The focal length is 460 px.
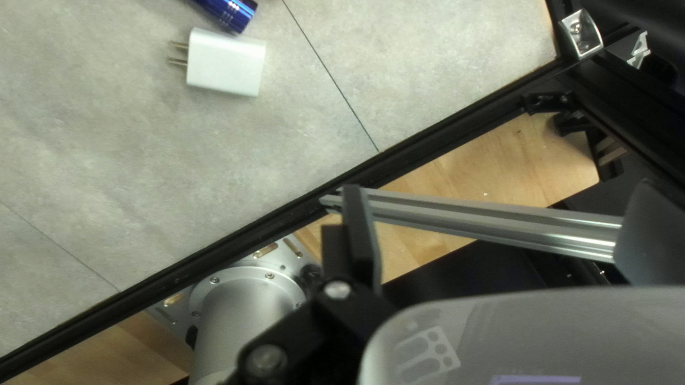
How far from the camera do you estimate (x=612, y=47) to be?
350 millimetres

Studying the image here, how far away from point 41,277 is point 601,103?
1.678 feet

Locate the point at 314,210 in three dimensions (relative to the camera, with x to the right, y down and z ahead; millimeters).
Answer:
(-25, 16, 414)

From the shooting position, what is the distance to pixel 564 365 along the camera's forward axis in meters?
0.071

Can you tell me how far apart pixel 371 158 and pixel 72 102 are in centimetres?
24.5

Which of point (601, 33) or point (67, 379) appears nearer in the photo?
point (601, 33)

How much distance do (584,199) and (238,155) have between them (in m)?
0.351

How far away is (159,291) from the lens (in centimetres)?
45.4

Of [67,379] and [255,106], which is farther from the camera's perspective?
[67,379]

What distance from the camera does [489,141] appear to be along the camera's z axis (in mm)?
413

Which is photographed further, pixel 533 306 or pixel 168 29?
pixel 168 29

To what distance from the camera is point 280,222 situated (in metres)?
0.421

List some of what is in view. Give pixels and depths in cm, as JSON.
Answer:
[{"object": "white charger", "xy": [225, 63], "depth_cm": 32.2}]

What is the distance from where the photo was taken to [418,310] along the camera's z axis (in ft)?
0.267

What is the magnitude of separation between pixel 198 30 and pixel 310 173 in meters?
0.152

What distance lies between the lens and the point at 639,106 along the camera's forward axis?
0.993 feet

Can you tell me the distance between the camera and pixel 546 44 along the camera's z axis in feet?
1.199

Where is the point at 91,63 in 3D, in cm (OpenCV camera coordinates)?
(-18.7, -9.6, 33.8)
